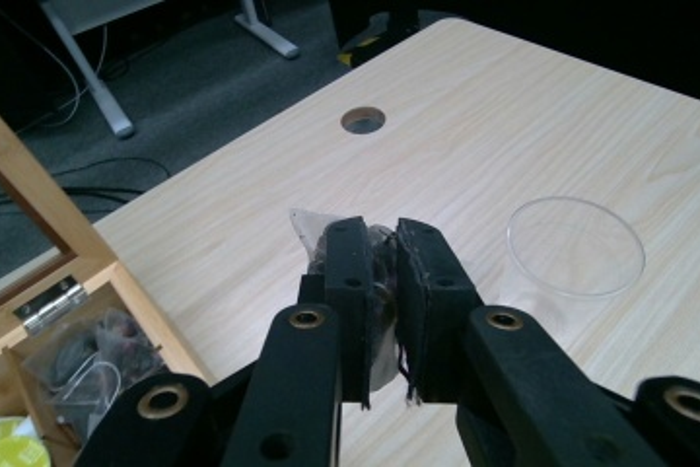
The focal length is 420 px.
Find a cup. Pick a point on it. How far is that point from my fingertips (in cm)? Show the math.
Where the fingertips would meet: pixel (380, 261), depth ≈ 11.4 cm
Cup: pixel (576, 246), depth ≈ 26.8 cm
Ahead = object depth - fingertip depth = 26.8 - 11.4 = 15.4 cm
Right of the fingertips ≈ 13.8 cm
Down from the fingertips ≈ 0.0 cm
Straight-line distance = √(ahead² + right² + down²) = √(15.4² + 13.8² + 0.0²) = 20.7 cm
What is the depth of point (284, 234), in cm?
38.1
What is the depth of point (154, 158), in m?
1.50
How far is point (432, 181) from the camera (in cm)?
40.3
